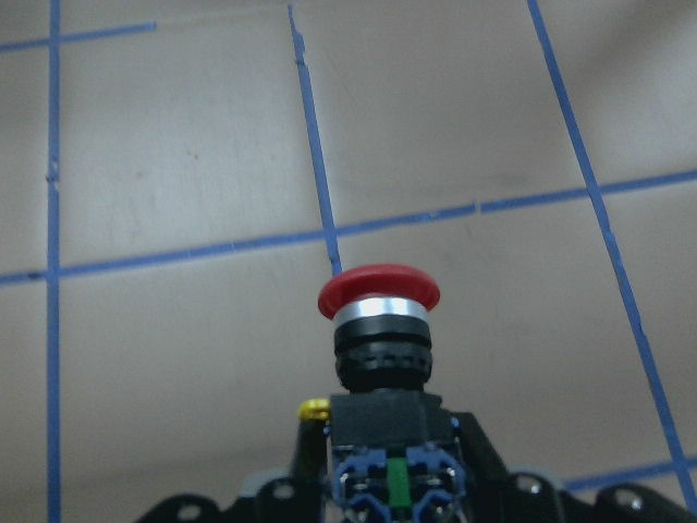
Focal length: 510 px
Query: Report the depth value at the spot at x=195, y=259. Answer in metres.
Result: around 0.406 metres
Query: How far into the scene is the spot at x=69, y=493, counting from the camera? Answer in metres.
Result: around 0.356 metres
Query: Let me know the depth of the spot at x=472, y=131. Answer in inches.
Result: around 17.3 inches
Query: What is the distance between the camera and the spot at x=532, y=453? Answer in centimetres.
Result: around 36.7 centimetres
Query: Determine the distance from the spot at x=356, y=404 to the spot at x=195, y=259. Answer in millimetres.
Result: around 304 millimetres
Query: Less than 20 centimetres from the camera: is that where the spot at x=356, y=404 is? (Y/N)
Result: Y
